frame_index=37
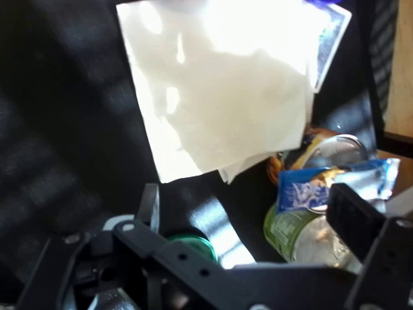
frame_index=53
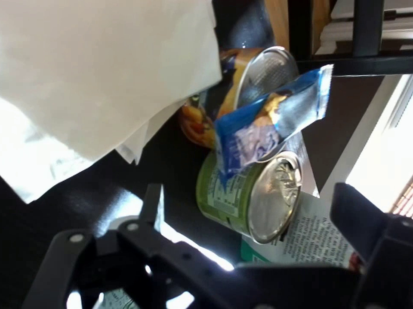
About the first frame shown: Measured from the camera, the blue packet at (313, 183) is 304 mm away.
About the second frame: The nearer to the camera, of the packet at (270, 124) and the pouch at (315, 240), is the packet.
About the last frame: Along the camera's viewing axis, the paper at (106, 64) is 190 mm out.
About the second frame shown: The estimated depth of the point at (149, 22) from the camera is 200 mm.
